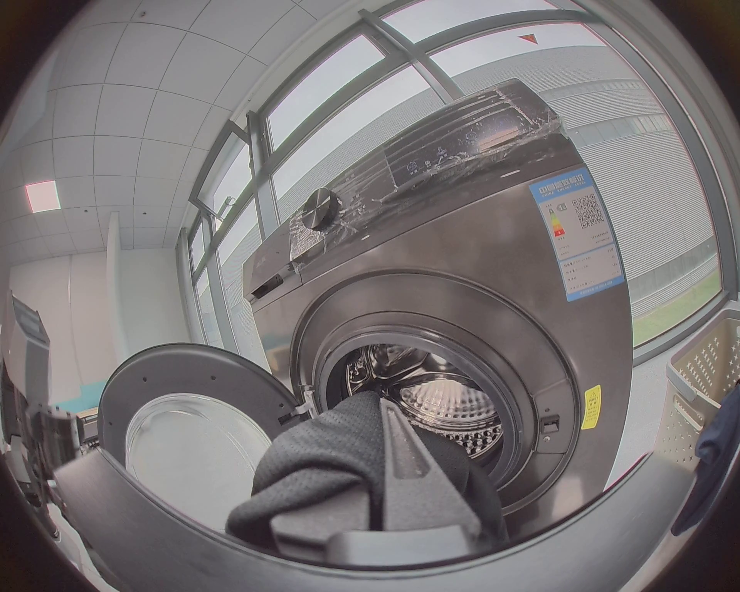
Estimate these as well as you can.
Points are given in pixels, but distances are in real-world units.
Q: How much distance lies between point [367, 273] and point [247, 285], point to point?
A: 12.2 inches
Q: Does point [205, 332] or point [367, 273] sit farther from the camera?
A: Point [205, 332]
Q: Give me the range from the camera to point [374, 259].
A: 9.2 inches
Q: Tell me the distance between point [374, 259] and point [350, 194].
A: 3.5 inches
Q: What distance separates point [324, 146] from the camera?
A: 48.4 inches
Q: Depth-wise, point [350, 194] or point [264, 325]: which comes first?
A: Point [350, 194]
